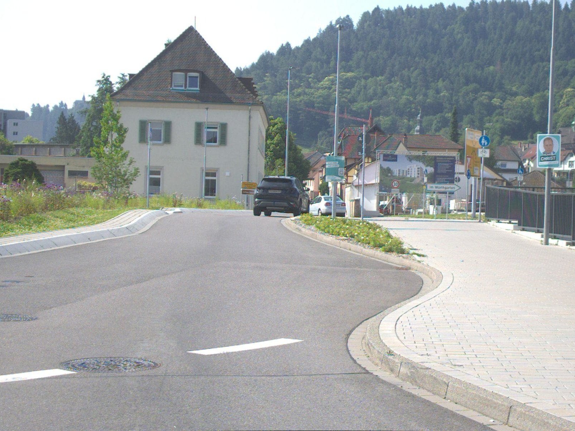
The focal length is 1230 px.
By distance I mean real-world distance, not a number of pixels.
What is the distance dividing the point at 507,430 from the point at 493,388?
879 millimetres

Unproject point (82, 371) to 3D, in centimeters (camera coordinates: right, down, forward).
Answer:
(-161, 122, 968)

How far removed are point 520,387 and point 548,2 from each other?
268cm

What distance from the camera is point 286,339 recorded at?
1190 cm

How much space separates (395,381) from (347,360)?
3.82ft

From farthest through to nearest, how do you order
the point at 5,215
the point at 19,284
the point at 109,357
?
1. the point at 5,215
2. the point at 19,284
3. the point at 109,357

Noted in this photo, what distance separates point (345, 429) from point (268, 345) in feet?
12.7

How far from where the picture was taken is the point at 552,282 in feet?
58.9

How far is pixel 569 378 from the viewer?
9.15 metres

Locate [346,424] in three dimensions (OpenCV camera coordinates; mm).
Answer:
(372, 1311, 7763)

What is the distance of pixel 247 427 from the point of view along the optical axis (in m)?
7.57

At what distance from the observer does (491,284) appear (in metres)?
17.3

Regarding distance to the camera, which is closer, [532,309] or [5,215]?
[532,309]

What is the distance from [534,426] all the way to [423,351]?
279 centimetres

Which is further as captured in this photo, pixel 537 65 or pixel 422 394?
pixel 422 394

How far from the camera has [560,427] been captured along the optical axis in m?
7.28

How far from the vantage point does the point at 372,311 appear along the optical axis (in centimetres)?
1466

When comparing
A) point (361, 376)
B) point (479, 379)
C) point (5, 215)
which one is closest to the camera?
point (479, 379)

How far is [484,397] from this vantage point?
27.1 feet

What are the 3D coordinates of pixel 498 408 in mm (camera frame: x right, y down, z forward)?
(1382, 1258, 8055)

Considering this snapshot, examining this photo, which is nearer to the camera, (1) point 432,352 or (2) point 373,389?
(2) point 373,389

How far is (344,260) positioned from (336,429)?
592 inches

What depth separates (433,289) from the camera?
17955mm
